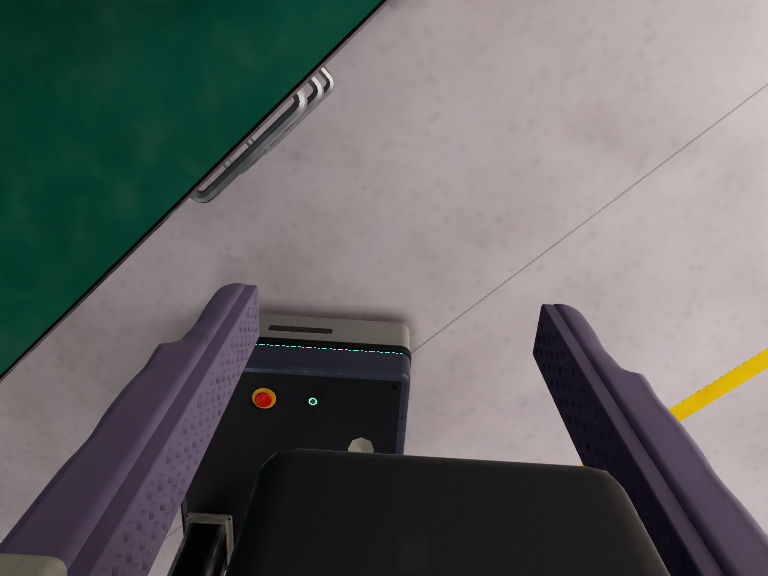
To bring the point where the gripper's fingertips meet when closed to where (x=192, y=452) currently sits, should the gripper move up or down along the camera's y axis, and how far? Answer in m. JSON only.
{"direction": "down", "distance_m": 0.023}

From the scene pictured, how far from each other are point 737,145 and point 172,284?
50.13 inches

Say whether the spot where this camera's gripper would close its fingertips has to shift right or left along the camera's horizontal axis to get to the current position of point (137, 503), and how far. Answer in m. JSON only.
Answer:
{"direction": "left", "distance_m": 0.041}

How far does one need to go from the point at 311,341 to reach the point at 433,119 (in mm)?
528

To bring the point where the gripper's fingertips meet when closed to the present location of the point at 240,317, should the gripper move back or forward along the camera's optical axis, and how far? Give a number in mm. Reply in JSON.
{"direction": "back", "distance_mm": 23}

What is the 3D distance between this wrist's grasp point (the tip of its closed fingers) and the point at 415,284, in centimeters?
116.6

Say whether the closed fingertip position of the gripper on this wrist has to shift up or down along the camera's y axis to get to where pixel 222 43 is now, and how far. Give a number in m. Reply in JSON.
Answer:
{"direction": "up", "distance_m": 0.160}

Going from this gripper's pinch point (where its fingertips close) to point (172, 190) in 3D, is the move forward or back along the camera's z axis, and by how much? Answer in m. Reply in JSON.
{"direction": "forward", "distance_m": 0.222}

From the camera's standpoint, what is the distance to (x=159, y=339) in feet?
4.586

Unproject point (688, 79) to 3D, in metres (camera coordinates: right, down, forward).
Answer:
(0.611, -0.418, 1.153)

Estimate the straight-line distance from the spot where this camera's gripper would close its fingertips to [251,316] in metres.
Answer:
0.042

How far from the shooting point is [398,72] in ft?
3.793

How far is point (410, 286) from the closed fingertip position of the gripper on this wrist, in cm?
116.8

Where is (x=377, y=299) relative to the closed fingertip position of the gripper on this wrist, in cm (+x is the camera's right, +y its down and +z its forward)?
(-1.9, 1.8, 118.0)

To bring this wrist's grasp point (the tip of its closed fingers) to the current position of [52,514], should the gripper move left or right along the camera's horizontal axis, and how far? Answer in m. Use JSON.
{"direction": "left", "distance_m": 0.051}

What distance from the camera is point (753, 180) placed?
1.229m

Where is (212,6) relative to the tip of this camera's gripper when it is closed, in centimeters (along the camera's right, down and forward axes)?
(-10.8, -17.9, 17.9)

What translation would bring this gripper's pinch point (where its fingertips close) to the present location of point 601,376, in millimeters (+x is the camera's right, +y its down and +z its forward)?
(44, 10, -41)

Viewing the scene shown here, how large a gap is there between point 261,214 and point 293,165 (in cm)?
13.3

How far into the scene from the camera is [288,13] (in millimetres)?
348
